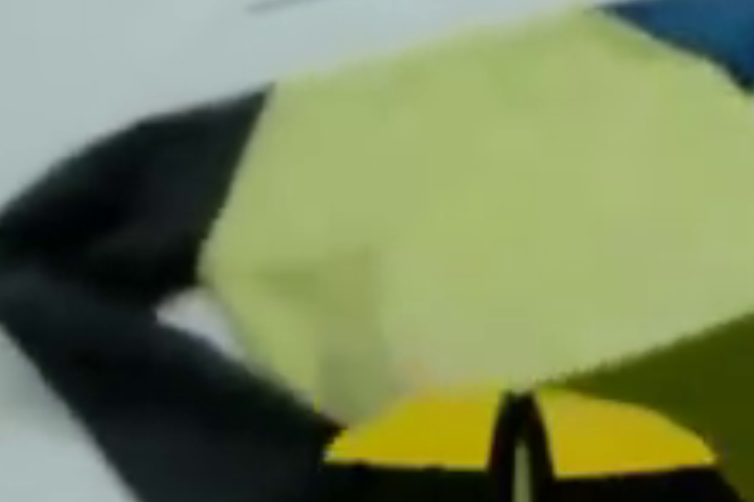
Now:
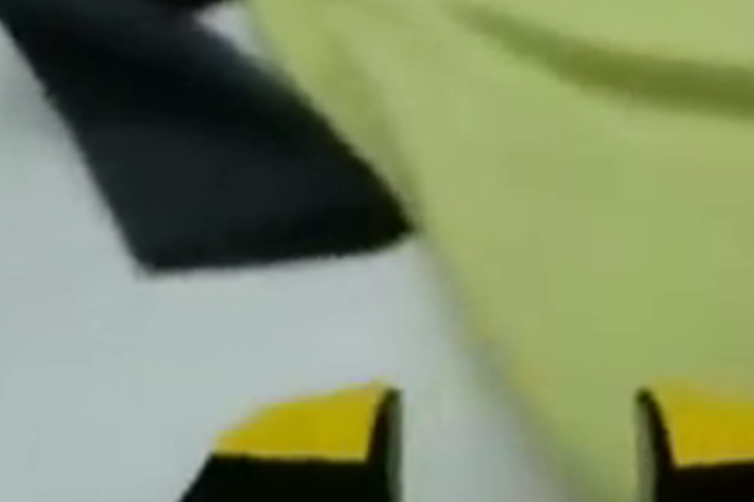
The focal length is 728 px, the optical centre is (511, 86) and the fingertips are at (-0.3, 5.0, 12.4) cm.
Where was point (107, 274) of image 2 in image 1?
out of view
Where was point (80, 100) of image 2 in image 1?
[84, 397]
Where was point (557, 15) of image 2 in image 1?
[488, 297]
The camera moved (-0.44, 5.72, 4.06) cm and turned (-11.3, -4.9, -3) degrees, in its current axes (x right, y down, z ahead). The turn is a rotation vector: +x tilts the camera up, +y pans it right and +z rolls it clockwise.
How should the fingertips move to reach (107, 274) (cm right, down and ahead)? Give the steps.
Match in image 1: out of view, so can't triangulate
Estimated depth ≈ 19.3 cm
Right of the camera ≈ -12.4 cm
Down from the camera ≈ 5.8 cm
From the fingertips = (right, down, depth) − fingertips = (-12.4, 5.8, 19.3) − (-0.3, 5.0, 12.4) = (-12.1, 0.8, 6.9) cm
Between the fingers? no
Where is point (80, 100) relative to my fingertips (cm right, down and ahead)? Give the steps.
Match in image 1: (84, 397)
Lens distortion: too large to triangulate
Estimated depth ≈ 22.1 cm
Right of the camera ≈ -15.0 cm
Down from the camera ≈ 0.5 cm
From the fingertips = (right, down, depth) − fingertips = (-15.0, 0.5, 22.1) − (-0.3, 5.0, 12.4) = (-14.7, -4.5, 9.7) cm
Between the fingers? no
